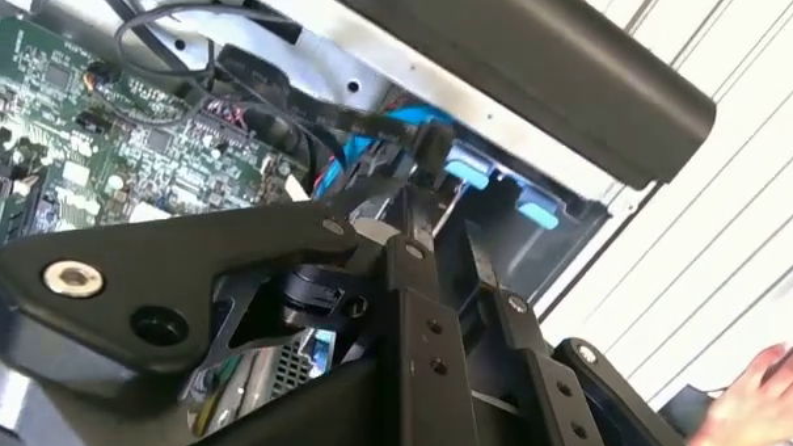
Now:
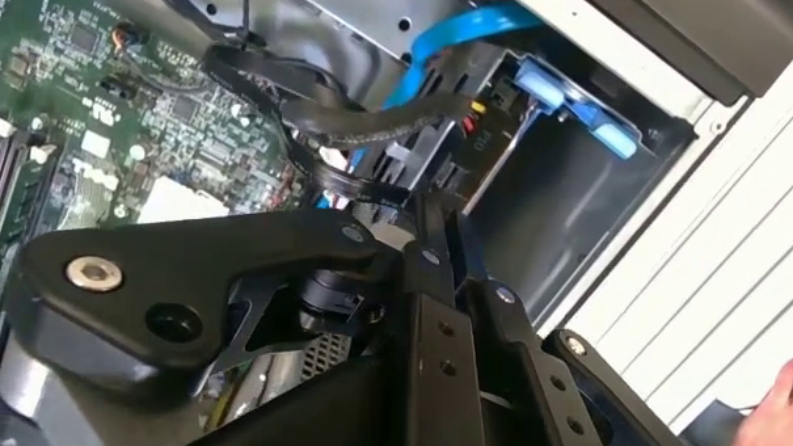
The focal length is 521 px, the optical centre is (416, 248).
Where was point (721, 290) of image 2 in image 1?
[683, 295]
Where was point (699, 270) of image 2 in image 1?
[661, 278]
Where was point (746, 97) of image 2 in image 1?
[655, 182]
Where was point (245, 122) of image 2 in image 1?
[217, 153]
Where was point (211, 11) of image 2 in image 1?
[179, 46]
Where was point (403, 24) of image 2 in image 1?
[352, 85]
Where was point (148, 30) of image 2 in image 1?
[119, 69]
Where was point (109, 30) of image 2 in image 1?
[81, 69]
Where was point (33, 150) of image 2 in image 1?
[16, 184]
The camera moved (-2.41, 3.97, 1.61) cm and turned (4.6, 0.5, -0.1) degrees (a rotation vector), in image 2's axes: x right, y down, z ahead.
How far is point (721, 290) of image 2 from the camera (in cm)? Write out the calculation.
Match in image 1: (683, 295)
Lens distortion: small
Without the rotation = (683, 295) rotated by (-4.6, -0.5, 0.1) degrees = (680, 338)
Parallax in y = 338 - 290 = 48 px
Pixels from centre = 338 - 248 = 90 px
Depth = (focal length × move down - pixels from centre × move ahead) / parallax = (521 × 3.97 - 90 × 1.61) / 48 = (2068.37 - 144.9) / 48 = 1923.47 / 48 = 40.1 cm
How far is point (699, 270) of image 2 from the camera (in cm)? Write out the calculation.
Match in image 1: (661, 278)
Lens distortion: small
Without the rotation = (661, 278) rotated by (-4.6, -0.5, 0.1) degrees = (657, 320)
Parallax in y = 320 - 270 = 50 px
Pixels from centre = 320 - 248 = 72 px
Depth = (focal length × move down - pixels from centre × move ahead) / parallax = (521 × 3.97 - 72 × 1.61) / 50 = (2068.37 - 115.92) / 50 = 1952.45 / 50 = 39.0 cm
